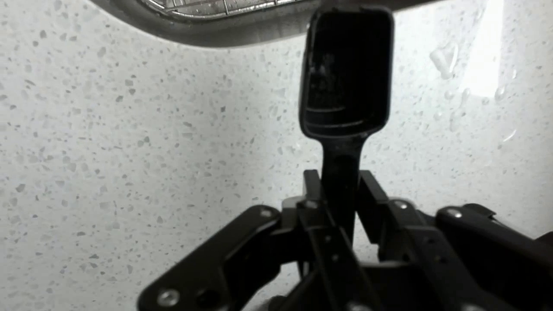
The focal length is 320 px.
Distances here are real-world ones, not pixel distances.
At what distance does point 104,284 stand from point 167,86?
12.9 cm

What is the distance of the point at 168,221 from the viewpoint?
0.197 metres

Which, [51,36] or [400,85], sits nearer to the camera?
[51,36]

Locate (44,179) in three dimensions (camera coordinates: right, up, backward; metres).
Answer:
(-0.122, -0.012, -0.166)

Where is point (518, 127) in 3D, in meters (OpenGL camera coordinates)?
(0.213, 0.026, -0.282)

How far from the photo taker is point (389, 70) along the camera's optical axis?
133 millimetres

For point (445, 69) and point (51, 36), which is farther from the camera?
point (445, 69)

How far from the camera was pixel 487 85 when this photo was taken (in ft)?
0.828

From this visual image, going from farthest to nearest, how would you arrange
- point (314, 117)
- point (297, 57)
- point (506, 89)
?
point (506, 89)
point (297, 57)
point (314, 117)

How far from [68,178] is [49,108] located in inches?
1.48

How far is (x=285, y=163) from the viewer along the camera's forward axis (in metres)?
0.212

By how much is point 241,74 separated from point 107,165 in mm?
90

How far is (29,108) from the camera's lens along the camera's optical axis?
15.3 centimetres

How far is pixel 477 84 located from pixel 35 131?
29.4 cm

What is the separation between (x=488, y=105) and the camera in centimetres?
26.1

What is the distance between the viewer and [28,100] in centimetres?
15.2

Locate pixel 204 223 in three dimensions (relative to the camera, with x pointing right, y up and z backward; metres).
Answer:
(-0.048, -0.043, -0.206)

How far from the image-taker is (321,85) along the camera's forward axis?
13.5 centimetres

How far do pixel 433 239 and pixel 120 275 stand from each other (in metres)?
0.184

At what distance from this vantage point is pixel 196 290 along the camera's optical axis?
0.083m

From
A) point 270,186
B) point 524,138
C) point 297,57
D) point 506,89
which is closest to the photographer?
point 297,57

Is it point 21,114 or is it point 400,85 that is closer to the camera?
point 21,114

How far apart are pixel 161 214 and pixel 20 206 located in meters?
0.070
